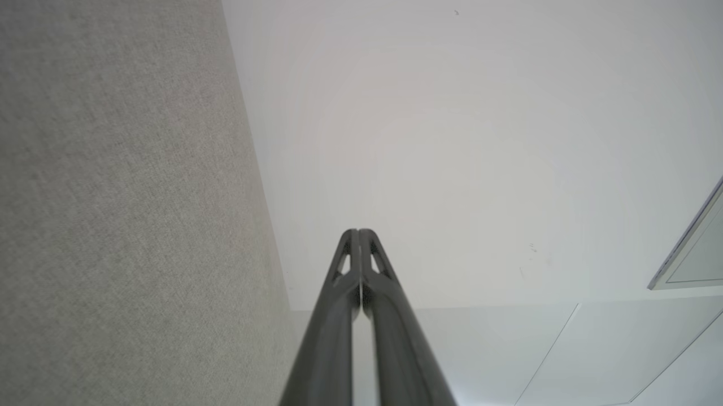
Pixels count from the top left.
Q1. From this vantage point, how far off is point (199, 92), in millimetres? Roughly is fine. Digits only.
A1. 255

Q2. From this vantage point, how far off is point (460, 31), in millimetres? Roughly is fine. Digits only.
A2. 429

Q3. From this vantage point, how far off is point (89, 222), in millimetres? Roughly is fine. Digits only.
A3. 147

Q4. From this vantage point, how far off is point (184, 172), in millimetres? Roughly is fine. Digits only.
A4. 228

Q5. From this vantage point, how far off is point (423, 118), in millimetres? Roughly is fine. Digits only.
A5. 513

